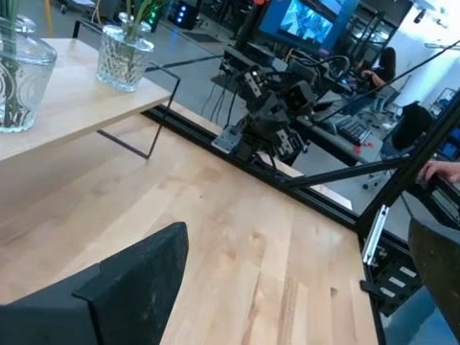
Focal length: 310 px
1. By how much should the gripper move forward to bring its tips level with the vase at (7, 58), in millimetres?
Measured along the approach axis, the fingertips are short of the vase at (7, 58) by 171 mm.
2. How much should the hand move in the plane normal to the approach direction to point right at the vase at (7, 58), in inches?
To line the gripper up with the vase at (7, 58) in its own frame, it should move 8.8 in left and 2.4 in up.
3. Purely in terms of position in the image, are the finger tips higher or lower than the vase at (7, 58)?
In the image, the finger tips appear lower than the vase at (7, 58).
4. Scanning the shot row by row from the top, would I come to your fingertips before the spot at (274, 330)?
Yes.
